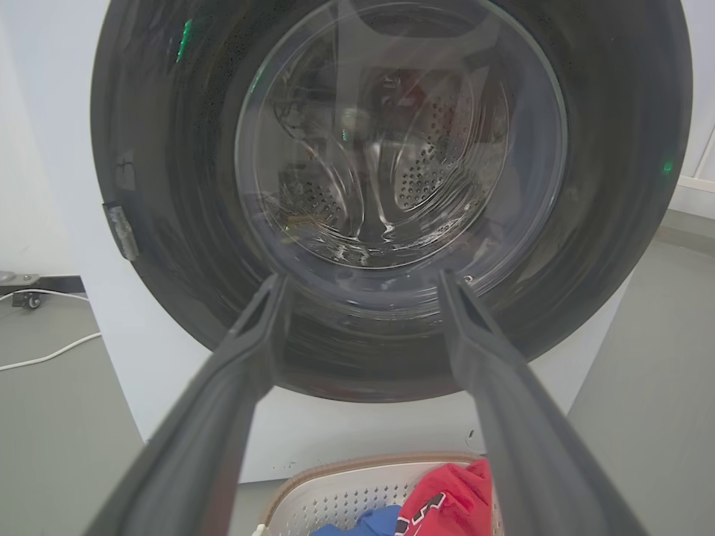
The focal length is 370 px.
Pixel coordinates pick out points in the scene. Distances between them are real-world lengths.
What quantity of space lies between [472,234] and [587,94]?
18.0 cm

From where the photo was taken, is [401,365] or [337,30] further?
[401,365]

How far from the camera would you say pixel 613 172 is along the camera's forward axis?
312 millimetres

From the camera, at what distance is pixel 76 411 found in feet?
2.283

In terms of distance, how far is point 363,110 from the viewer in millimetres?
338

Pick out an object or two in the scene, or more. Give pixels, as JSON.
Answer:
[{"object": "door", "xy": [398, 150]}]

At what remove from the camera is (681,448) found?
24.34 inches

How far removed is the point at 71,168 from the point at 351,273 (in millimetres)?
272

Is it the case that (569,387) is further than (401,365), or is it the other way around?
(569,387)

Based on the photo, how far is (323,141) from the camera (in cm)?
35.1

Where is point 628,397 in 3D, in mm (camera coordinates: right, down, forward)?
(566, 273, 722)

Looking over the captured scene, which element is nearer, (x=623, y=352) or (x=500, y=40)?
(x=500, y=40)

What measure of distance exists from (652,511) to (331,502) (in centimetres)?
50.9

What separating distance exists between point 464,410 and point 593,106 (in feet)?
1.366

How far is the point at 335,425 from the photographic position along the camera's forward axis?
501mm

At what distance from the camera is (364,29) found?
0.283m

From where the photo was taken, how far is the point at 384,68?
31.2cm

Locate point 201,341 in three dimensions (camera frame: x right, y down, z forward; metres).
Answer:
(-0.152, 0.071, 0.365)
